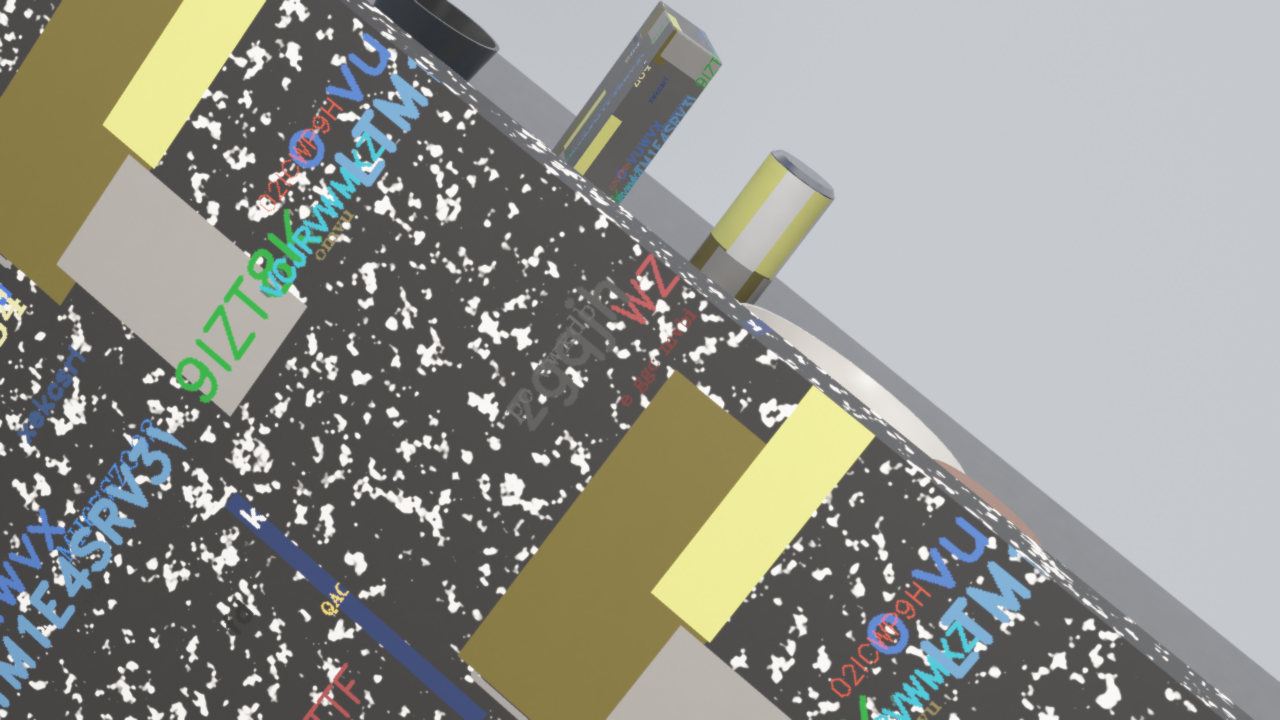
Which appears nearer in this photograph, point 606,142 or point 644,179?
point 606,142

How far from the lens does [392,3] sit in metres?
1.272

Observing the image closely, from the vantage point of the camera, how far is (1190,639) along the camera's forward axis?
511.0 cm

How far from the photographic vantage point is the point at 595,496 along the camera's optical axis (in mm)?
431

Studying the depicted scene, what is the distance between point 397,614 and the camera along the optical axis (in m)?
0.446

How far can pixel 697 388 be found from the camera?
0.423 m

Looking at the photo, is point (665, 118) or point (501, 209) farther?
point (665, 118)

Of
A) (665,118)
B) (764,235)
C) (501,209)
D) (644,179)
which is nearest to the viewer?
(501,209)

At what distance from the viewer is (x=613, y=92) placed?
3.889ft

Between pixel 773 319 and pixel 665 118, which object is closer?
pixel 665 118

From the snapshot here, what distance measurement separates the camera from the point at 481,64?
4.263ft

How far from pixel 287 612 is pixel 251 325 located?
65mm

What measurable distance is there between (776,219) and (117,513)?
0.903 m

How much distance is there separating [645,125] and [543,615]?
0.744 meters

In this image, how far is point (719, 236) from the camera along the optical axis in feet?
4.427

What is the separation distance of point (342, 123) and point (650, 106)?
0.720 metres

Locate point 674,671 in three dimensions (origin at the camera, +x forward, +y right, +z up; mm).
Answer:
(429, 7, -66)

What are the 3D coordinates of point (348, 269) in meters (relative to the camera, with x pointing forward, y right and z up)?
(0.443, -0.064, 0.020)

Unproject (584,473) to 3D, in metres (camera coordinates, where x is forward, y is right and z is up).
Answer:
(0.431, -0.012, -0.024)

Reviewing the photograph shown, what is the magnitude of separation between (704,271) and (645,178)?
437.7 centimetres

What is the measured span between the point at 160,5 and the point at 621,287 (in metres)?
0.124

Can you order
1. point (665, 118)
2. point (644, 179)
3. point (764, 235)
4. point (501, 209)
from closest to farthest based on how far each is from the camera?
point (501, 209) < point (665, 118) < point (764, 235) < point (644, 179)

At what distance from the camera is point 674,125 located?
115.6cm
